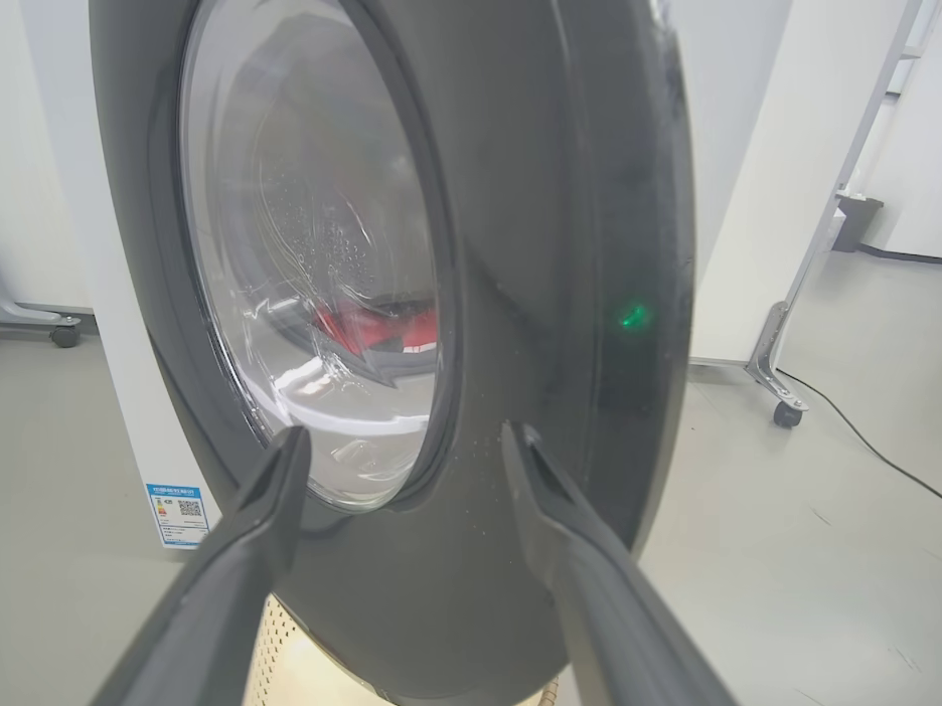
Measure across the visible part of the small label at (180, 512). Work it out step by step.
True size ≈ 6.1 cm
Edge pixels: (156, 519), (204, 507)
Apparent size = √((204 − 156)² + (519 − 507)²) = 49 px
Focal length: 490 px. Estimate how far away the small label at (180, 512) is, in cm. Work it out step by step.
Distance = focal length × true size ÷ apparent size = 490 × 6.1 ÷ 49 = 61.0 cm
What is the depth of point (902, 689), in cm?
55.4
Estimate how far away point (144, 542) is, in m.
0.56
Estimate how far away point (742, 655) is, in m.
0.57
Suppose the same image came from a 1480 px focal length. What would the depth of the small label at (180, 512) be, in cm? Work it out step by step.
Distance = focal length × true size ÷ apparent size = 1480 × 6.1 ÷ 49 = 184.2 cm
